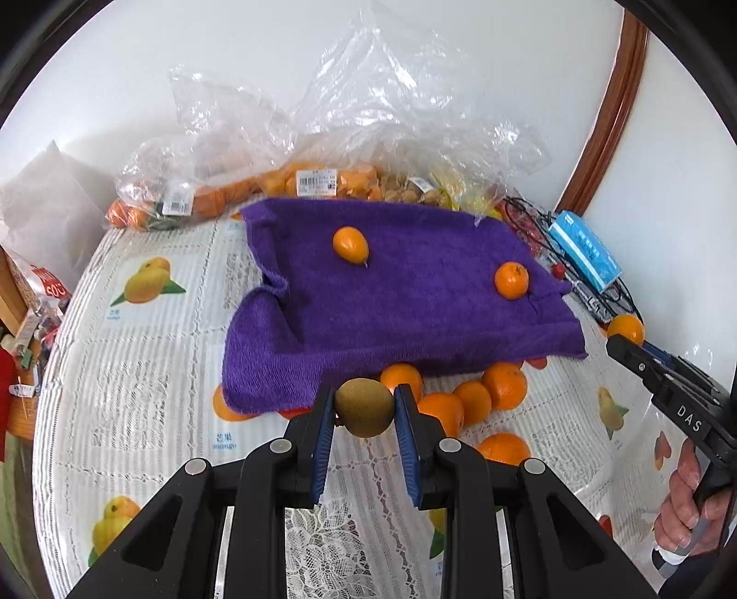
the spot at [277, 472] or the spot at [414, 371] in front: spot at [277, 472]
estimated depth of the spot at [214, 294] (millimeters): 237
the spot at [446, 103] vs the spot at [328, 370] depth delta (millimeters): 41
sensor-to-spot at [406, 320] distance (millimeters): 258
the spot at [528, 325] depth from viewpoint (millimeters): 293
